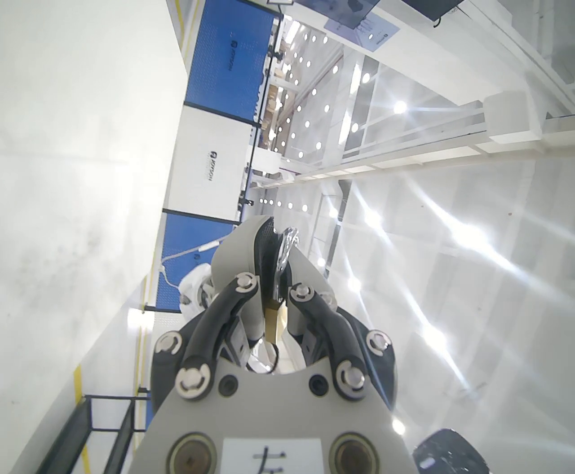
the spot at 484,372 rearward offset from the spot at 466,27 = 7.4 ft
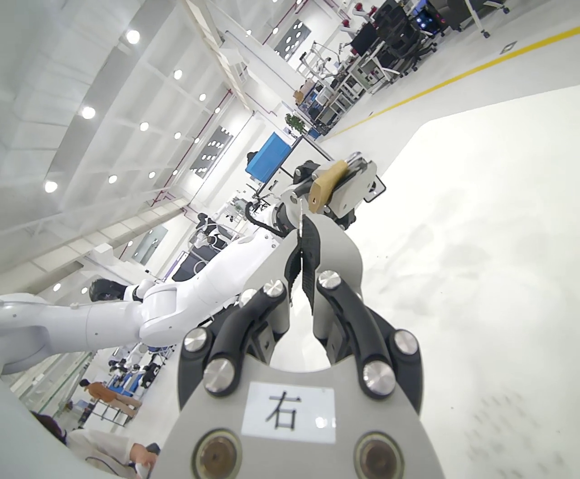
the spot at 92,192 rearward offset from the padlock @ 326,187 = 13.2 ft
